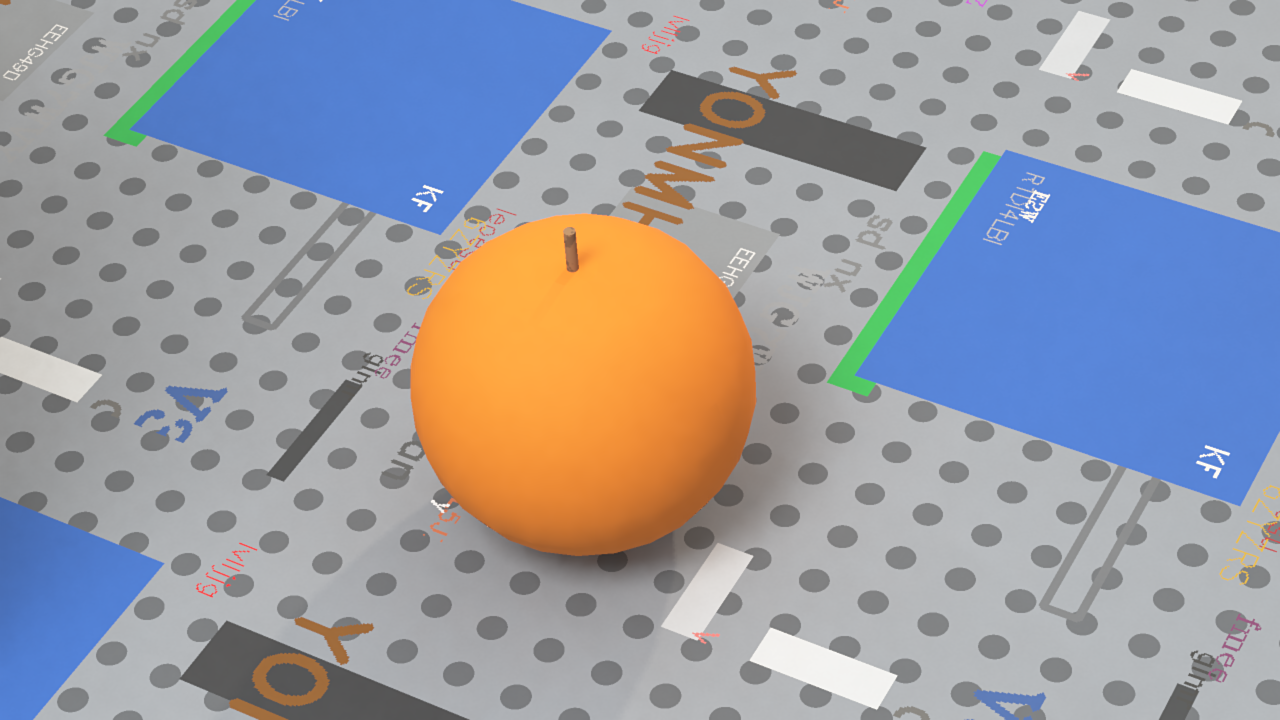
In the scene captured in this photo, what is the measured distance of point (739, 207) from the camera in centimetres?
70.6

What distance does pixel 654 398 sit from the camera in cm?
58.7

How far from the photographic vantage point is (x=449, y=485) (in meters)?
0.608

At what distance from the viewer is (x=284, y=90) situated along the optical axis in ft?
2.446

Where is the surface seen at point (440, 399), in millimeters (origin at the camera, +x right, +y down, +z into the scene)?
(-40, 8, 598)

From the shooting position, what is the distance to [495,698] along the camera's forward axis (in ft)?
1.983

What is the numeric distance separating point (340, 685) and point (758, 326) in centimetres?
13.5

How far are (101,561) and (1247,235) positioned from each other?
27.3cm

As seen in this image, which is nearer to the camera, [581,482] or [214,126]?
[581,482]

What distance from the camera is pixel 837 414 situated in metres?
0.656

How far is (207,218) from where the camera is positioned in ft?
2.339

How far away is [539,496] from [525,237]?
2.15 inches

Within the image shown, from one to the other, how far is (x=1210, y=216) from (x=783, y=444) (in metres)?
0.124

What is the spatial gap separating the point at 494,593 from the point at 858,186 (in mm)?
150

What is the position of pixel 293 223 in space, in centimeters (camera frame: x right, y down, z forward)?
(-8.3, -3.3, 71.0)

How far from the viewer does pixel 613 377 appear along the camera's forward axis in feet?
1.919

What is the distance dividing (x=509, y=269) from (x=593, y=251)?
0.017 metres

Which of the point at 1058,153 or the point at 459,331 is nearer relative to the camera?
the point at 459,331

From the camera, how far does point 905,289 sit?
0.683 metres

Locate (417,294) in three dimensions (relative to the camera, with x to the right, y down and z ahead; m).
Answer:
(-0.052, -0.015, 0.690)

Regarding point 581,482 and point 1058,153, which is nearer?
point 581,482
